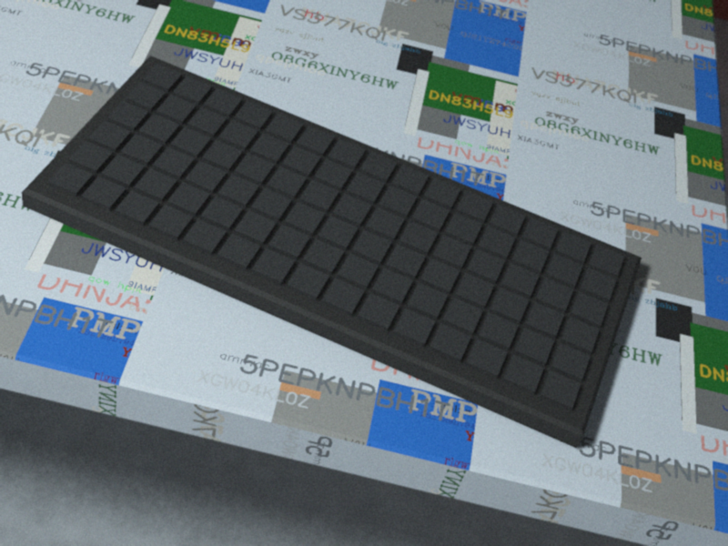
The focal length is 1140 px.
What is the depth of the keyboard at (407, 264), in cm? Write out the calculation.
Actual span ~ 29.9 cm
Opposite edges: (85, 124), (610, 353)
Span in the image = sqrt((610 - 85)**2 + (353 - 124)**2) = 573 px
Distance from the camera = focal length * actual span / span in the image = 1140 * 29.9 / 573 = 59.5 cm
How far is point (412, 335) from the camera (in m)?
0.547
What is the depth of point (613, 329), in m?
0.576
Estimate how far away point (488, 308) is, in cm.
57.1
